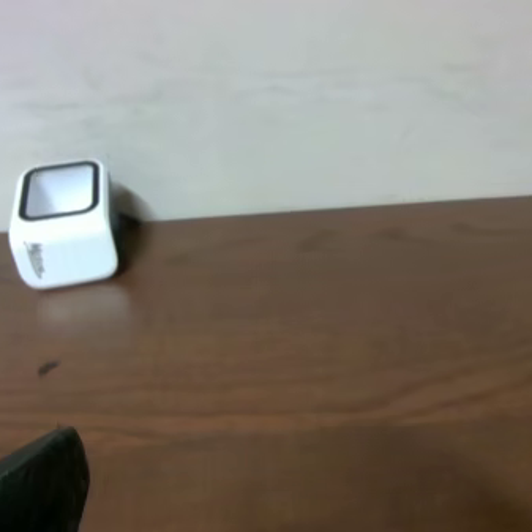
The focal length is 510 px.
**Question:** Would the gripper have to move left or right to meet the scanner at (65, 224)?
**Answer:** left

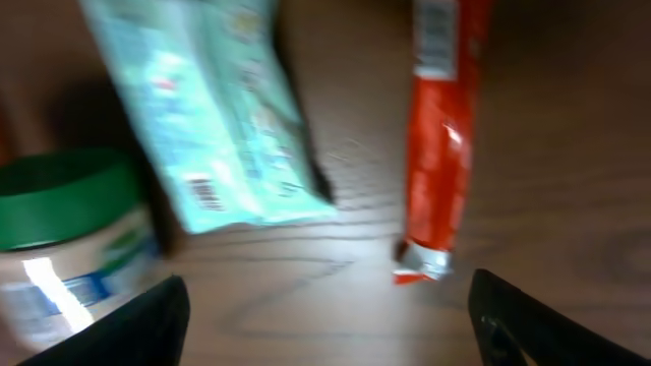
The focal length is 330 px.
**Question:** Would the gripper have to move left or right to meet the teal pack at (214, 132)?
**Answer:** left

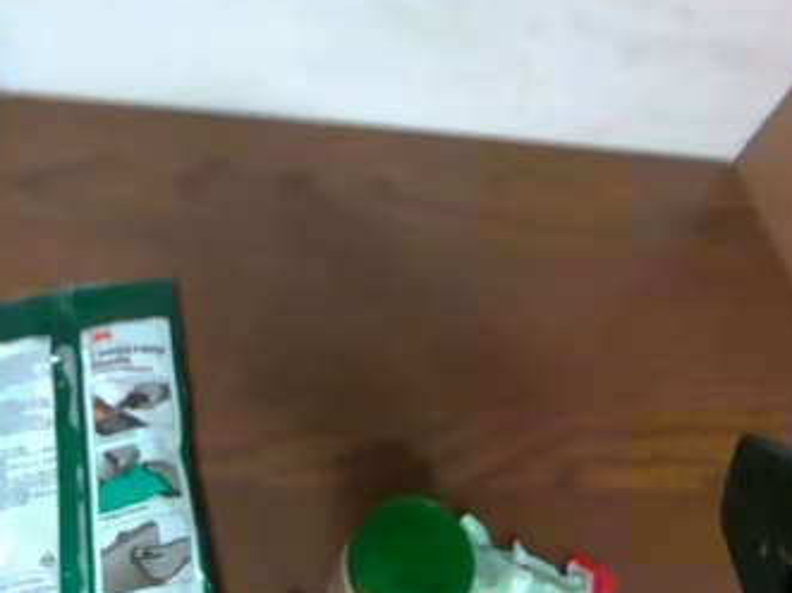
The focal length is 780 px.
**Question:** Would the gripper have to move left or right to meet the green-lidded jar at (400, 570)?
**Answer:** right

